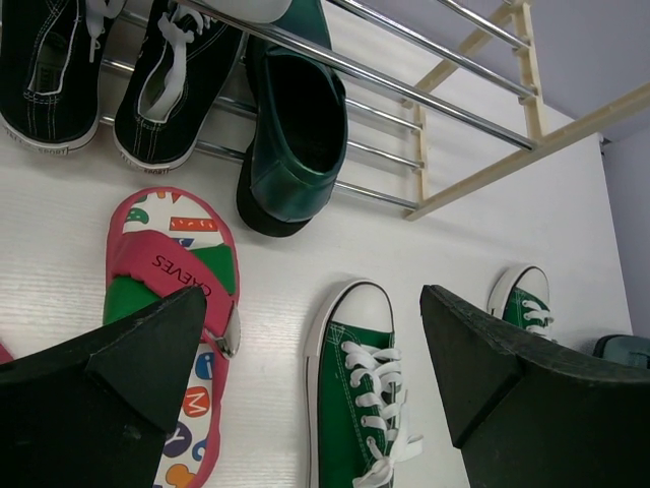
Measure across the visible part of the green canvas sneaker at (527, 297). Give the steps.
Real size ≈ 7.2 cm
Opposite edges: (496, 285), (548, 305)
Size in the image = √((548 - 496)² + (305 - 285)²) = 56 px
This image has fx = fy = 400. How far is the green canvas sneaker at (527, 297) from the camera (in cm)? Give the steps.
Distance from the camera = focal length · real size / size in the image = 400 · 7.2 / 56 = 51.4 cm
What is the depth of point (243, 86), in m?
0.442
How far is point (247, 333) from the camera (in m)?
0.382
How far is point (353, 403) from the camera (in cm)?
36.1
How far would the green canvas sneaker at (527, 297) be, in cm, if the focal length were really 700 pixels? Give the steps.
Distance from the camera = focal length · real size / size in the image = 700 · 7.2 / 56 = 90.0 cm
